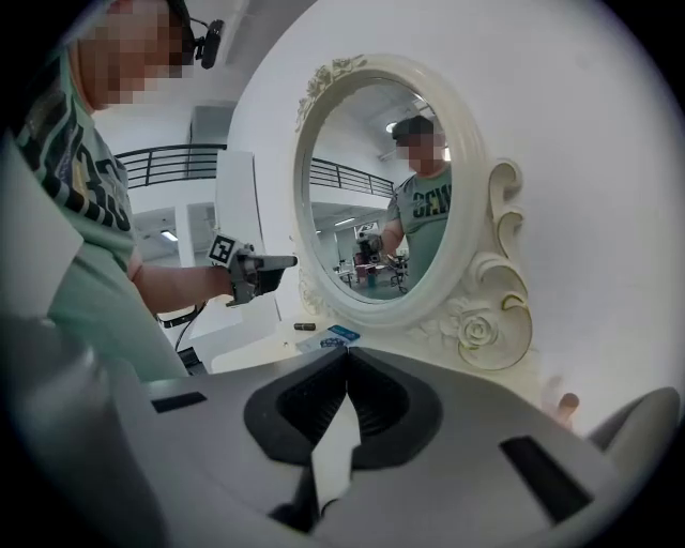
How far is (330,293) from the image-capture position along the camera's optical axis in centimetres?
47.1

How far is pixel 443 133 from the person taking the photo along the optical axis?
0.174 m

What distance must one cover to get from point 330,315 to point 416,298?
320mm

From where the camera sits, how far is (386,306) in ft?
1.074

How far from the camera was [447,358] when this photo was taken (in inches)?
9.53

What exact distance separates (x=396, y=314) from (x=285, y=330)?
410 millimetres

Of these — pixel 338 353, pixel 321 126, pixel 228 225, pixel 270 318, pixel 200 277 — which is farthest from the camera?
pixel 270 318

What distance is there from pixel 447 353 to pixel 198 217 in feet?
14.269

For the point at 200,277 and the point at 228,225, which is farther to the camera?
the point at 228,225

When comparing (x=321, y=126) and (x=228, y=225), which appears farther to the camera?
(x=228, y=225)

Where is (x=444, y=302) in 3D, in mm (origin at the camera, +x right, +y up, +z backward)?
(166, -56, -235)

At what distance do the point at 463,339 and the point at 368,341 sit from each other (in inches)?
9.13

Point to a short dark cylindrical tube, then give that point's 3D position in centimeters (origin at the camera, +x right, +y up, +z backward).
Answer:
(304, 325), at (-12.9, -19.1, -50.6)

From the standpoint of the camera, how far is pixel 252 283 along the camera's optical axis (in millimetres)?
332

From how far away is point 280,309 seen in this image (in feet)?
3.514

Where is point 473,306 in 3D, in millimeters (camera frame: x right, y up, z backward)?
(195, -58, -200)

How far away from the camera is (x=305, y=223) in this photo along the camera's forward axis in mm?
535

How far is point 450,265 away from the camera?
21.2 centimetres
